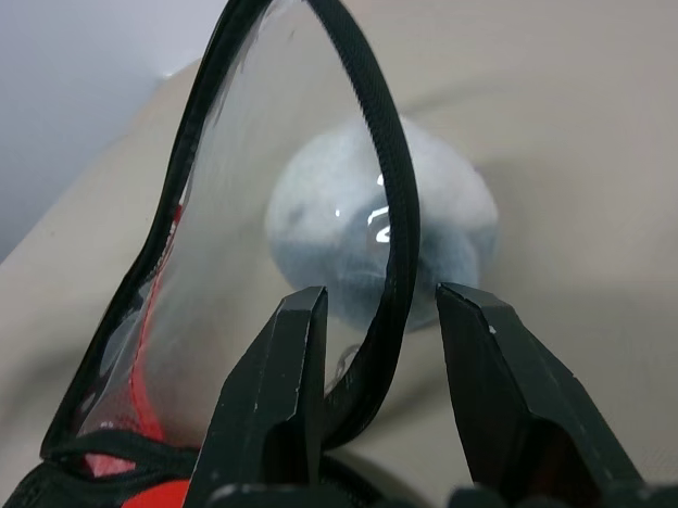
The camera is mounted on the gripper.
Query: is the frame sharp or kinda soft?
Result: It's a bit soft and hazy overall.
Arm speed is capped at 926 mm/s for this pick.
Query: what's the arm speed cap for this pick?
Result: The arm speed is capped at 926 mm/s.
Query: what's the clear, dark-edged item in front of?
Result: It's partly in front of the rounded whitish-grey object.
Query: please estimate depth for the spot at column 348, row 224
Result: The camera is separated from the spot at column 348, row 224 by 11.4 centimetres.
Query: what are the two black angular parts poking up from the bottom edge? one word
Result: Gripper
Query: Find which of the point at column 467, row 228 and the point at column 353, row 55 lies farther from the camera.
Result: In this photo, of the point at column 467, row 228 and the point at column 353, row 55, the more distant one is the point at column 467, row 228.
